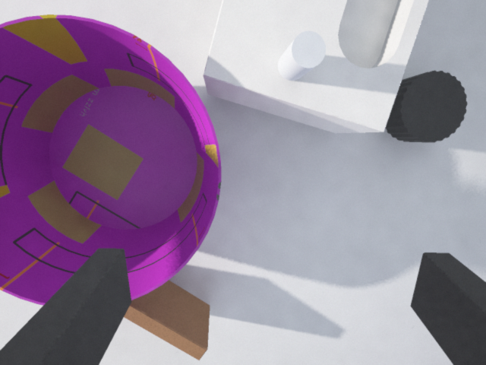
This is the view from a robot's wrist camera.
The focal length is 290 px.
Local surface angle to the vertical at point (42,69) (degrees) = 13
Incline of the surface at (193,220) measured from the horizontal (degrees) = 78
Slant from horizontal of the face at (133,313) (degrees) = 1
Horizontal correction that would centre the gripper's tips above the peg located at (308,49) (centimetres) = 9
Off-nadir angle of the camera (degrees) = 10
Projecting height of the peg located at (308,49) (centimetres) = 3
